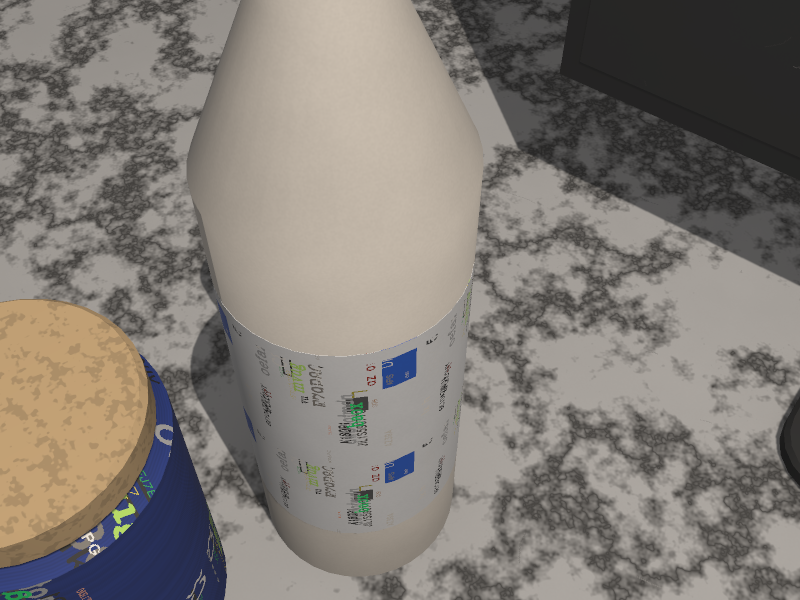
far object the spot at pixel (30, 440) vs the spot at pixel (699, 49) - The spot at pixel (699, 49).
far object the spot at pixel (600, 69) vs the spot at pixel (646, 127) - The spot at pixel (646, 127).
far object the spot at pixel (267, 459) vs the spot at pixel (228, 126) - The spot at pixel (267, 459).
